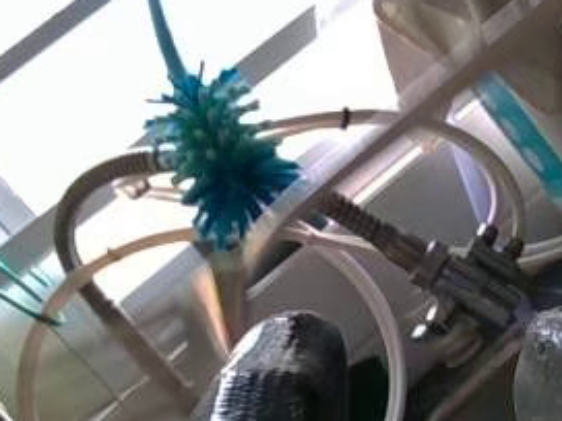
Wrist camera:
Query: Can you tell how far the surface at (478, 15) is from the camera?
[1] 248 millimetres [2] 447 millimetres
Result: 2
Query: Depth check: which is nearer the camera, the surface at (118, 395) or the surface at (127, 172)?
[1] the surface at (118, 395) [2] the surface at (127, 172)
Result: 2
Query: Which is closer: the surface at (325, 29), the surface at (139, 368)?
[1] the surface at (139, 368) [2] the surface at (325, 29)
Result: 1
